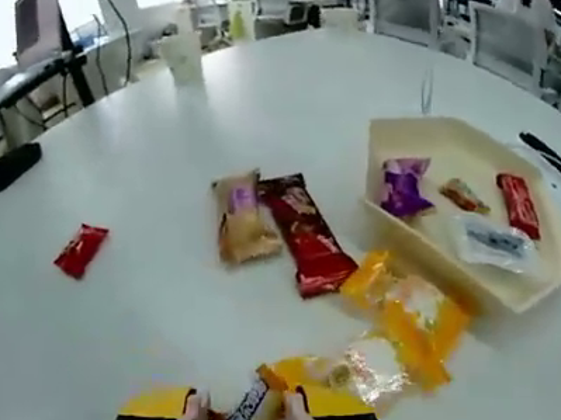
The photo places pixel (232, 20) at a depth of 328.3 centimetres.
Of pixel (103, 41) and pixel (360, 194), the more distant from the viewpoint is pixel (103, 41).
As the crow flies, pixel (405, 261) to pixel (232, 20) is 406.5 centimetres.
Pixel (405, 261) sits 16.7 centimetres from the camera.
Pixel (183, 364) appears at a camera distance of 13.3 centimetres.
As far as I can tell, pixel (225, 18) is 352.8 centimetres from the camera.
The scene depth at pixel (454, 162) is 25.6 centimetres.
